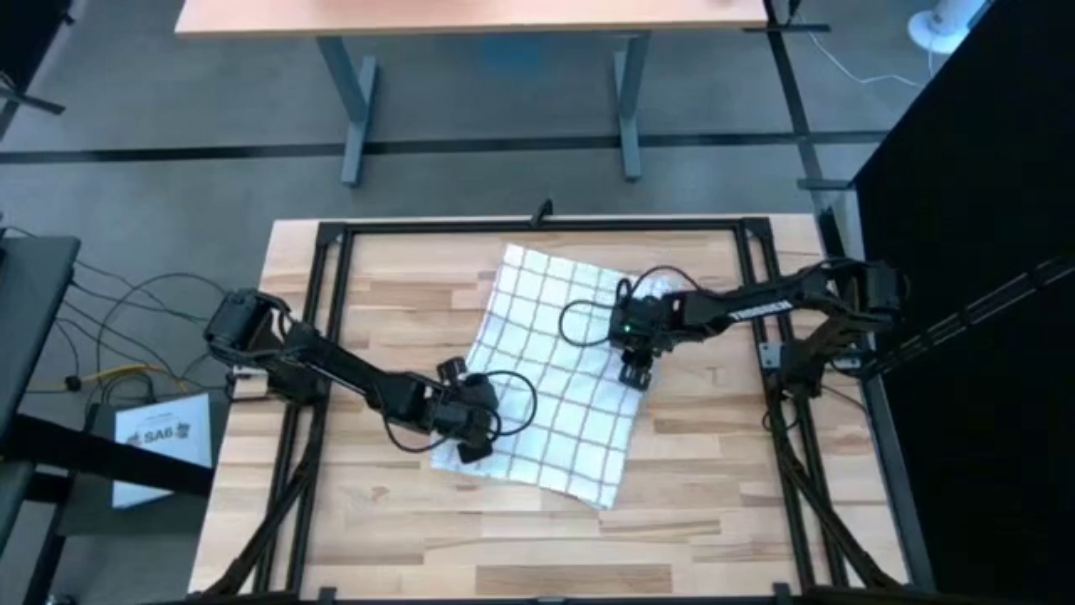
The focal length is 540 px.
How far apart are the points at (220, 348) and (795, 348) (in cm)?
86.0
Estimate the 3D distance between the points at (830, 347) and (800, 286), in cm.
16.8
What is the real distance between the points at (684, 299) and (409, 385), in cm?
44.8
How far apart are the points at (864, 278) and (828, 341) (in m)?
0.139
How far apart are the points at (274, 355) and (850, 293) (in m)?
0.742
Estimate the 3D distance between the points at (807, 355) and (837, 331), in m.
0.102
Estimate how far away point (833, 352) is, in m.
0.817
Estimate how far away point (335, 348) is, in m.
0.712
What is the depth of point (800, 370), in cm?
88.3
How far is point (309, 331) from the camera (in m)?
0.688
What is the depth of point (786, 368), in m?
0.888
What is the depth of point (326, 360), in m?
0.702
